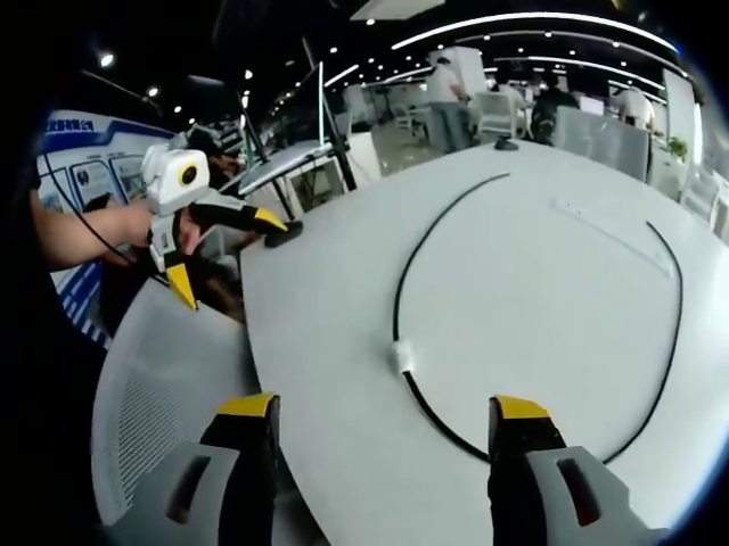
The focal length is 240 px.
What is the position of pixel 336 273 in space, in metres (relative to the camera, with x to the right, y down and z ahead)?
(-0.060, -0.015, 0.368)

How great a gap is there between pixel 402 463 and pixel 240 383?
23.1cm

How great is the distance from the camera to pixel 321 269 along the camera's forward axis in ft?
1.273

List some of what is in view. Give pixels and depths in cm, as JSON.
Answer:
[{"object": "gland", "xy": [400, 358], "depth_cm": 21.6}]

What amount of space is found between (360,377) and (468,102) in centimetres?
356.8

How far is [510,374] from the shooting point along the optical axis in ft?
0.612

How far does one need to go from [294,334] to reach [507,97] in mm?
3073

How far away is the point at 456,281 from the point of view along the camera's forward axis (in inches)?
11.56

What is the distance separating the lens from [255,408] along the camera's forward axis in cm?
8.3

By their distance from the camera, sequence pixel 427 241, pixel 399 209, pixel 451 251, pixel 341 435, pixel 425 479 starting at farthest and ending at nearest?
pixel 399 209
pixel 427 241
pixel 451 251
pixel 341 435
pixel 425 479

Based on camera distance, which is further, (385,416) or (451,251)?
(451,251)

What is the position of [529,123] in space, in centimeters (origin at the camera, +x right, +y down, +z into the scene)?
(195.0, -203.1, 207.8)

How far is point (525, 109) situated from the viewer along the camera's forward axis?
2.002m

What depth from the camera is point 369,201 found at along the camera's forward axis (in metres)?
0.548

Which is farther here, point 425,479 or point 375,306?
point 375,306

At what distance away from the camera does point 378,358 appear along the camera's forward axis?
0.240 m

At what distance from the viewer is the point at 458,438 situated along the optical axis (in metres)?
0.158

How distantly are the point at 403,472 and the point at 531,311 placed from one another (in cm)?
21.1
